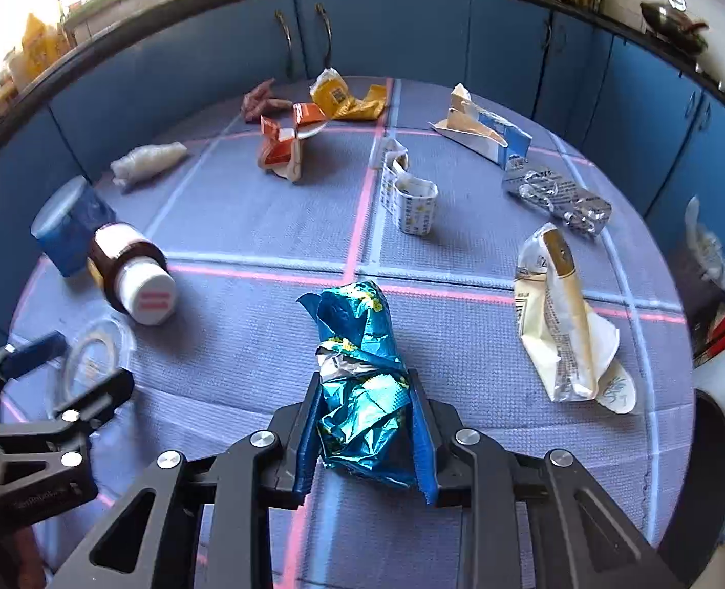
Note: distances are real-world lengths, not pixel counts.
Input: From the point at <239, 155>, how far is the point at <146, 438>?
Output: about 229 mm
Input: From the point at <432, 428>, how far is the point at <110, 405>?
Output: about 143 mm
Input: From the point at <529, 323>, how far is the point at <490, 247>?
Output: about 55 mm
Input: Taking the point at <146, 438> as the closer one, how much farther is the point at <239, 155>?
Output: about 123 mm
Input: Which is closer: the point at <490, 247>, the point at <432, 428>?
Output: the point at <432, 428>
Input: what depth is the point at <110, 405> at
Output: about 107 mm
